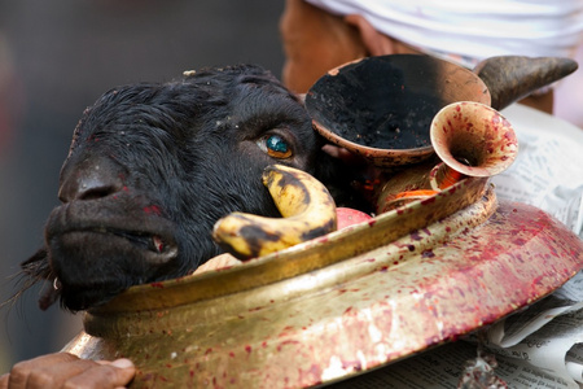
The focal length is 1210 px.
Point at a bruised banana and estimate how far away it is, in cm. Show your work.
Location: (285, 230)
Edges: (222, 247), (327, 191)
Apparent span = √((327 − 222)² + (247 − 191)²) = 119 px
Physical span ≈ 9.0 cm
Depth = focal length × physical span / apparent span = 1210 × 9.0 / 119 = 91.5 cm
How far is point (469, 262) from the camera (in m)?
0.939
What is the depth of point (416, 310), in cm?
90.1
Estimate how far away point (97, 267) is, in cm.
94.6
